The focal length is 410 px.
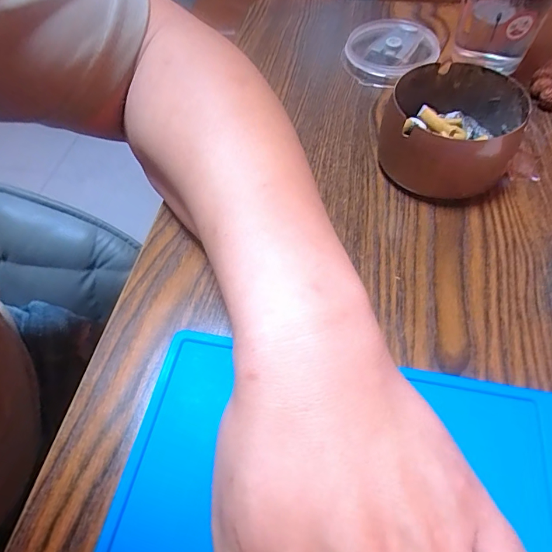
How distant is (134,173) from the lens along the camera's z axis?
1314 millimetres

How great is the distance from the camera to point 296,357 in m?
0.153

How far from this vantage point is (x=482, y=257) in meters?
0.252

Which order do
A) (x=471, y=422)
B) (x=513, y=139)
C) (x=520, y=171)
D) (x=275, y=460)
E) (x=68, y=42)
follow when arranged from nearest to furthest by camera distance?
1. (x=275, y=460)
2. (x=471, y=422)
3. (x=68, y=42)
4. (x=513, y=139)
5. (x=520, y=171)

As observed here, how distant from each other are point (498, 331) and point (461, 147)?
0.111m

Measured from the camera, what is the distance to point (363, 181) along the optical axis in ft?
0.955

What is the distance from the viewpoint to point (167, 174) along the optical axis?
0.760 ft

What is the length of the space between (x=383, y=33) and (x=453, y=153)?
0.192 m

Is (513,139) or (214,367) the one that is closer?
(214,367)

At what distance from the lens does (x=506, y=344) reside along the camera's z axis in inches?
8.71

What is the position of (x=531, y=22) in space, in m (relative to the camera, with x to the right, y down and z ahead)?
(0.192, -0.191, 0.311)

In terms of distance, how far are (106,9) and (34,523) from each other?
262 mm

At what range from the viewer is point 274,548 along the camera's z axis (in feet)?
0.450

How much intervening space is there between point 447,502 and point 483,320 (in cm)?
11.2

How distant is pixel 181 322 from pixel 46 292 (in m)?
0.391

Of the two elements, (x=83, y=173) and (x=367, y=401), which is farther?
(x=83, y=173)

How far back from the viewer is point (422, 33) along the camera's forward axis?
1.218 ft

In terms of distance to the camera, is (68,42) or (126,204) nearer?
(68,42)

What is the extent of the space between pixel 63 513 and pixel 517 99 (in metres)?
0.346

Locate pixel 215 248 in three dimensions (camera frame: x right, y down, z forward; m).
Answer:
(-0.027, -0.012, 0.186)

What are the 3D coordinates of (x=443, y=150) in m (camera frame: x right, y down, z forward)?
(0.104, -0.078, 0.257)

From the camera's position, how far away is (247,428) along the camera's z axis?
15.4 centimetres

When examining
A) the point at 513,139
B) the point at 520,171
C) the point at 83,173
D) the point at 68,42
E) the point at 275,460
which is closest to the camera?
the point at 275,460
